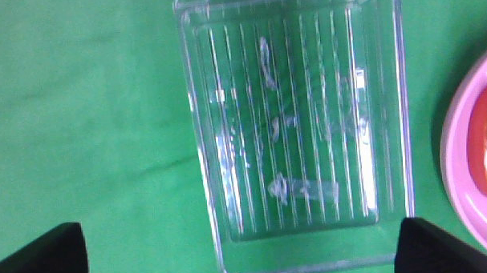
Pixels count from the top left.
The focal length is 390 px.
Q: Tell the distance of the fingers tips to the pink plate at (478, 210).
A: Looks like 10.1 in.
